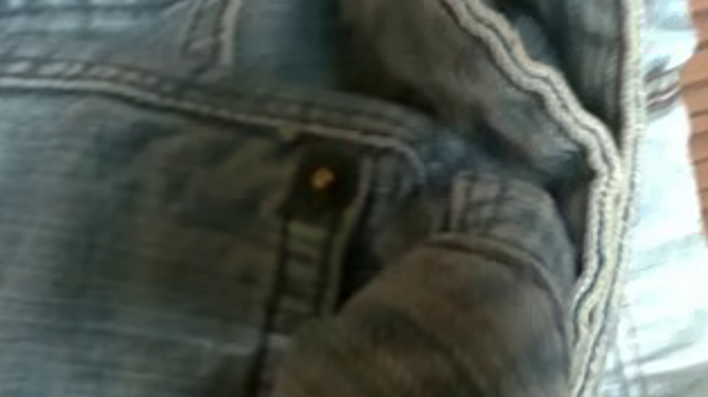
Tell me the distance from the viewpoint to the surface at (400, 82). around 17.0 centimeters
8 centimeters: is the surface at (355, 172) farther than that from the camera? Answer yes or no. yes
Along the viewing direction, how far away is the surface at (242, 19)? around 18.9 centimeters
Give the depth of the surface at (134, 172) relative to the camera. around 19.5 centimeters
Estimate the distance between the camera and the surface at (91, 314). around 19.8 centimeters
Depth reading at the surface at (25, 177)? around 19.6 centimeters
